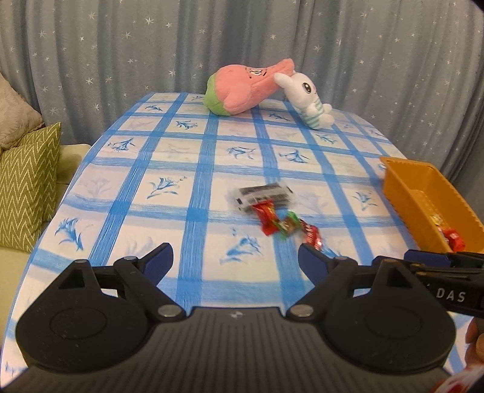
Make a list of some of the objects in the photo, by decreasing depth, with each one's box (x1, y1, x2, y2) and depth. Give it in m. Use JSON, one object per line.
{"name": "green zigzag pillow", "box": [17, 122, 61, 222], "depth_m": 0.609}
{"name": "pink plush toy", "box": [204, 59, 294, 115], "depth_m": 0.485}
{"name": "white plush toy", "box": [274, 73, 335, 129], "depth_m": 0.481}
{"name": "red candy", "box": [252, 200, 279, 236], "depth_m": 0.293}
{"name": "green candy", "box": [274, 211, 301, 238], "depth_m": 0.288}
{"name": "red candy", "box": [300, 220, 322, 251], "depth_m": 0.271}

